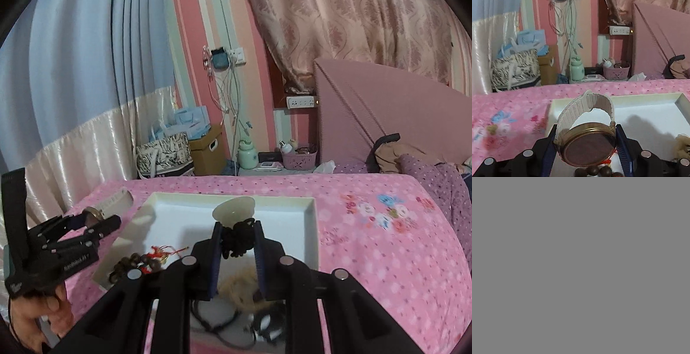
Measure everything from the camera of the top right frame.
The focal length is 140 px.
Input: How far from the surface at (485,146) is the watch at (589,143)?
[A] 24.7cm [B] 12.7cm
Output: [A] 24.7cm
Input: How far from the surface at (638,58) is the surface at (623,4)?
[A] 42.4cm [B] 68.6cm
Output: [A] 42.4cm
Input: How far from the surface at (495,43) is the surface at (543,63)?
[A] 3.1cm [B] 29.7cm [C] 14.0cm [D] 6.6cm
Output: [B] 29.7cm
